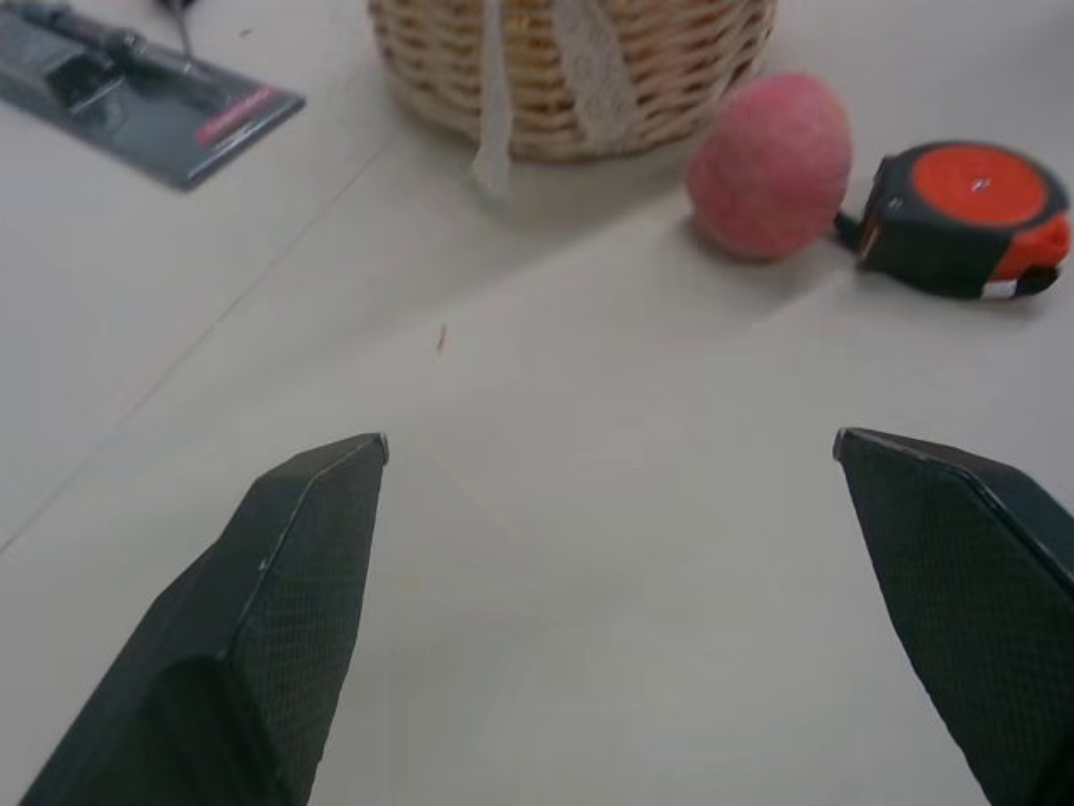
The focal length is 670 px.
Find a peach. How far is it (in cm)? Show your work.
Pixel: (771, 163)
Edge pixels: (709, 131), (841, 204)
Size in pixels = √((841 - 709)² + (204 - 131)²) = 151 px
True size ≈ 5.7 cm
Depth = focal length · true size / size in pixels = 670 · 5.7 / 151 = 25.3 cm
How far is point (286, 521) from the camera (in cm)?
6.8
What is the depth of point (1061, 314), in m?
0.249
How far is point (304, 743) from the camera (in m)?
0.067
